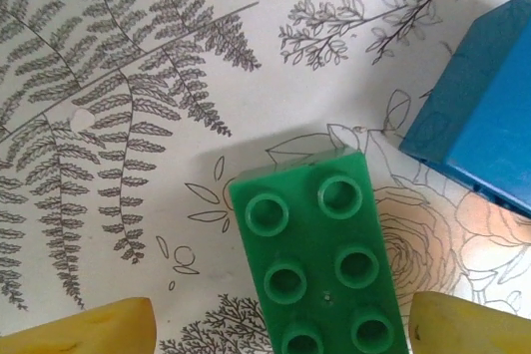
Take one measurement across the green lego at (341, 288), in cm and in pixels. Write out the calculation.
True span ~ 3.1 cm
Edge pixels: (260, 308), (393, 277)
Apparent span = sqrt((393 - 260)**2 + (308 - 277)**2) = 137 px
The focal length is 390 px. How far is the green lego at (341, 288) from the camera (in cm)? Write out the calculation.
Distance = focal length * true span / apparent span = 390 * 3.1 / 137 = 8.8 cm
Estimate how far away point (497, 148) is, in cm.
7.1
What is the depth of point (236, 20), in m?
0.101
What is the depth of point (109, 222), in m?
0.110
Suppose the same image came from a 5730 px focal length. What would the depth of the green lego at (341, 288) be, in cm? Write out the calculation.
Distance = focal length * true span / apparent span = 5730 * 3.1 / 137 = 129.7 cm
